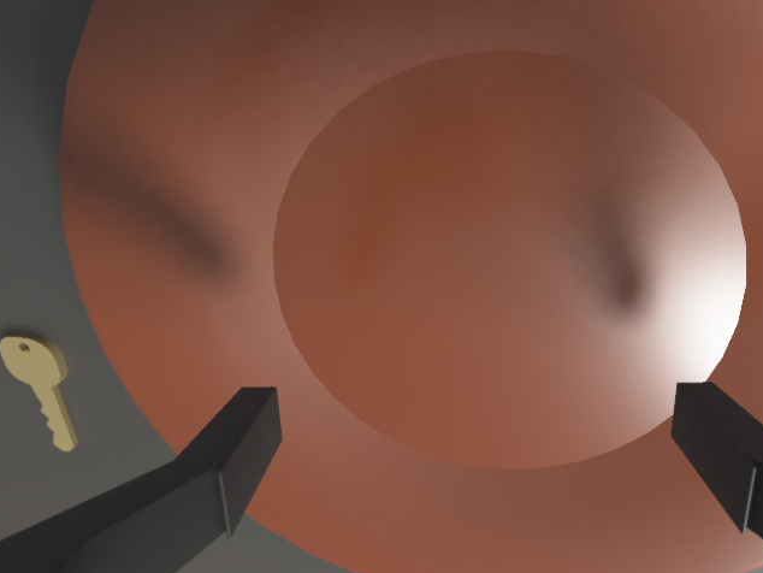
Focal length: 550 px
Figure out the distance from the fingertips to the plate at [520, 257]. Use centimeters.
4.2 centimeters.

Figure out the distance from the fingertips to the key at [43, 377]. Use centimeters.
15.9 centimeters.

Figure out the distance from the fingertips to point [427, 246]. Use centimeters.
4.5 centimeters.

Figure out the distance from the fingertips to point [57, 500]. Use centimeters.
20.6 centimeters.

